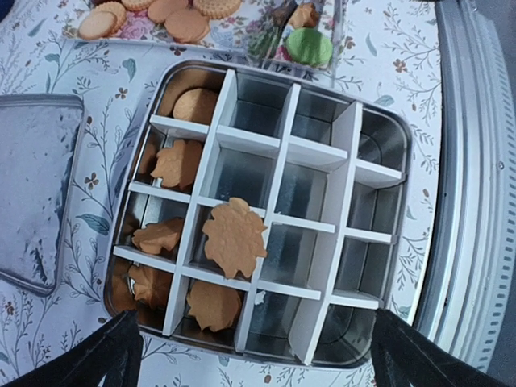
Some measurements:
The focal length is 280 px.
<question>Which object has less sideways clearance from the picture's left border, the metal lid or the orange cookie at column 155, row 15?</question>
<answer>the metal lid</answer>
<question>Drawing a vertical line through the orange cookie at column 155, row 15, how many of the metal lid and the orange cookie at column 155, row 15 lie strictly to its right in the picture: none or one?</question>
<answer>none</answer>
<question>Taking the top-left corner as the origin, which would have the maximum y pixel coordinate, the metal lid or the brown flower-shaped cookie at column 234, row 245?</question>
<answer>the brown flower-shaped cookie</answer>
